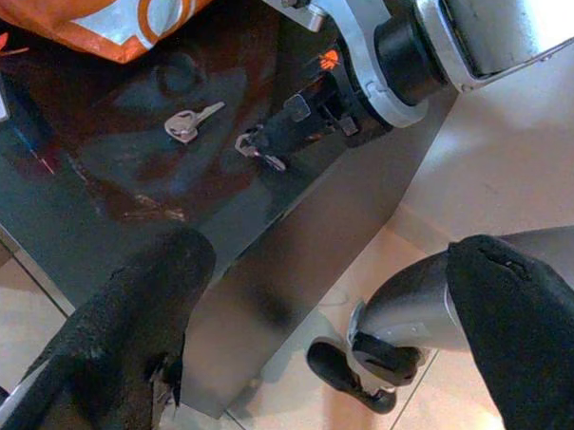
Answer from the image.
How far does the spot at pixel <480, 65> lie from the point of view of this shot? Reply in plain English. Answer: It's 16.0 centimeters away.
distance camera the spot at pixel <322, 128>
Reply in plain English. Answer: Looks like 22.6 centimeters.
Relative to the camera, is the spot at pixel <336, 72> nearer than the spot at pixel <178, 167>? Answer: yes
